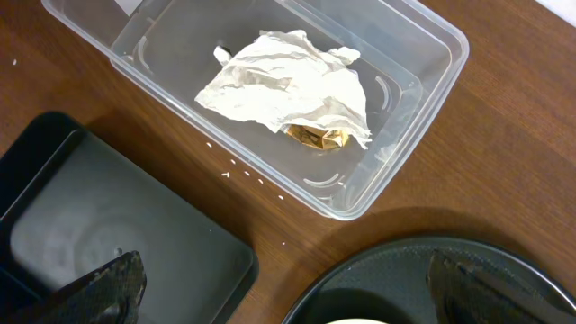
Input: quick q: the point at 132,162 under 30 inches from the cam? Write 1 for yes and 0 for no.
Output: 1
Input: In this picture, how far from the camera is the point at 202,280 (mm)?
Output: 310 millimeters.
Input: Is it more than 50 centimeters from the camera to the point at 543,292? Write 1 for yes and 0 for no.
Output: 0
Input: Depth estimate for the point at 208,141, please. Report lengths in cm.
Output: 33.1 centimeters.
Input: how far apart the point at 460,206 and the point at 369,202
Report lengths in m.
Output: 0.169 meters.
